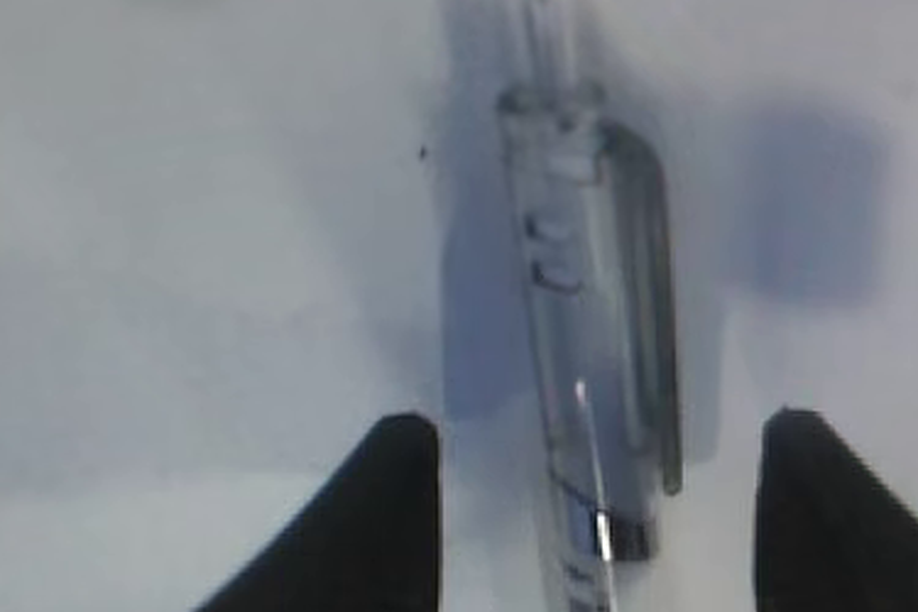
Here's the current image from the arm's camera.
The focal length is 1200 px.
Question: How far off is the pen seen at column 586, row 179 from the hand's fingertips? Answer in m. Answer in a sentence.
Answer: The pen seen at column 586, row 179 lies roughly 0.033 meters from the fingertips.

